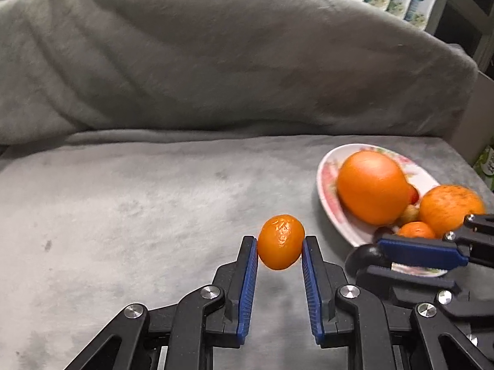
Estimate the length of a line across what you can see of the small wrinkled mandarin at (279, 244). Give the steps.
Physical size ~ 2.9 cm
Opposite edges: (274, 270), (286, 214)
Apparent size = sqrt((286 - 274)**2 + (270 - 214)**2) = 57 px
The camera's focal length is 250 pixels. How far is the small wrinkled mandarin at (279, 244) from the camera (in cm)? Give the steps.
Distance from the camera = focal length * physical size / apparent size = 250 * 2.9 / 57 = 12.7 cm
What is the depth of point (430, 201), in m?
0.208
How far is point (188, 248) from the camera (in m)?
0.185
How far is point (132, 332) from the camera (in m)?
0.055
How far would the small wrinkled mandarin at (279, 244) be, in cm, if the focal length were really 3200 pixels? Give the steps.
Distance from the camera = focal length * physical size / apparent size = 3200 * 2.9 / 57 = 162.8 cm
